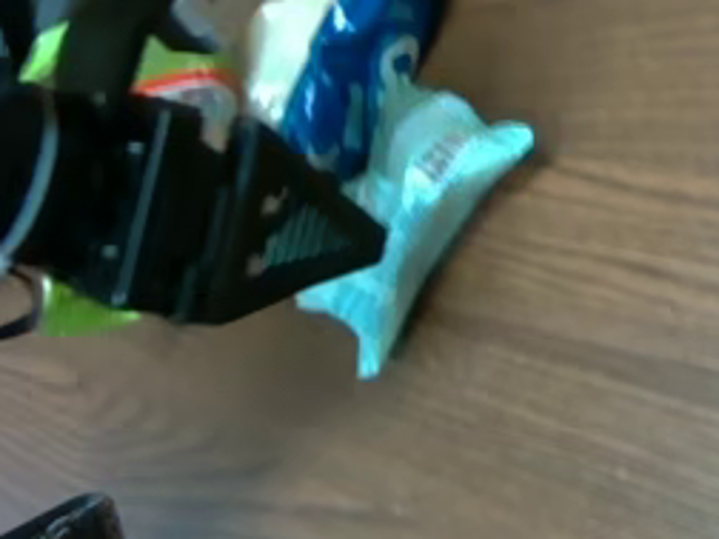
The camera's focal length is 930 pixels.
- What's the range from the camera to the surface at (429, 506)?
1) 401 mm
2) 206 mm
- 1
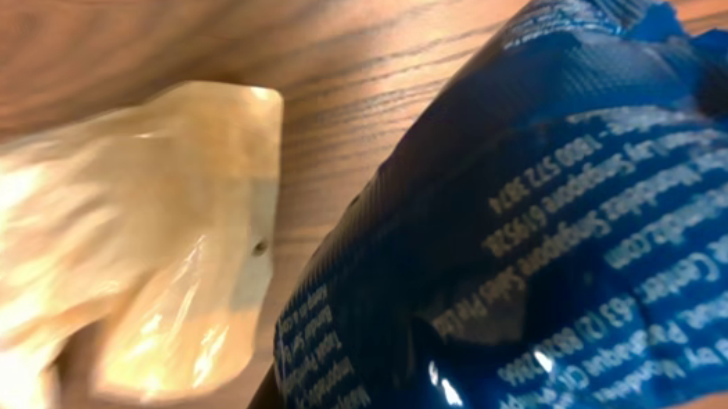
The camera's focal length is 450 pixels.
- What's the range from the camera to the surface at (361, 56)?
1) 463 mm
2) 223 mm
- 2
